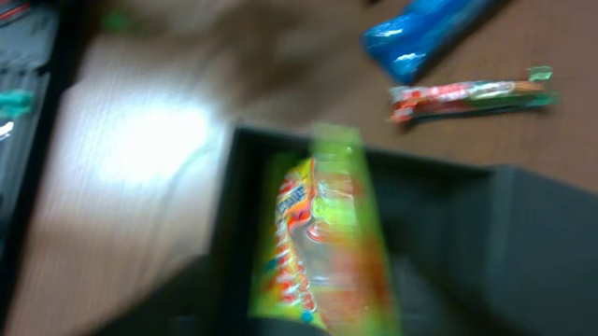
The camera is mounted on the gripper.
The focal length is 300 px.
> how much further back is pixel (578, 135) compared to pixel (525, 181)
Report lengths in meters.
0.071 m
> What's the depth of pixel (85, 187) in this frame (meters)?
0.299 m
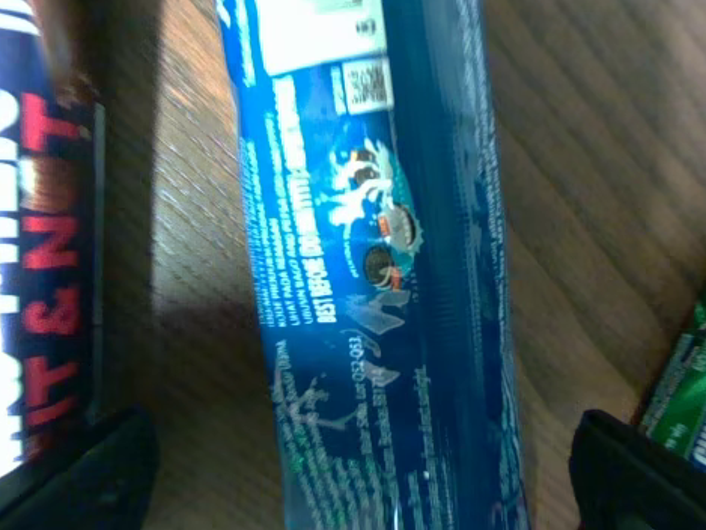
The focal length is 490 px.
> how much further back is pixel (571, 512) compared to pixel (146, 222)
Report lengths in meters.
0.026 m
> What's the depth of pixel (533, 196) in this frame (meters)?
0.114 m
